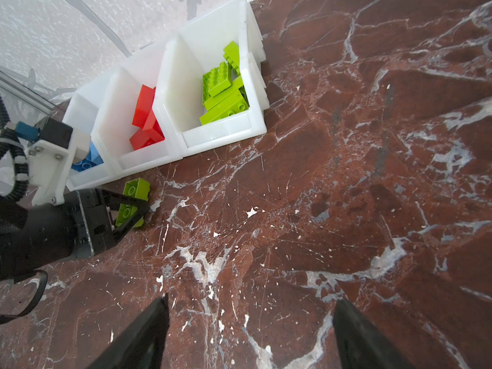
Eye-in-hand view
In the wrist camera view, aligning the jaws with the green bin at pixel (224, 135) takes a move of 25 millimeters left and 17 millimeters up.
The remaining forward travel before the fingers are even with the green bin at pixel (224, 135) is 199 millimeters.
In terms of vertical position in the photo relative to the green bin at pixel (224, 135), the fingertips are further down.
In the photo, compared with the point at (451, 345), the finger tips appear higher.
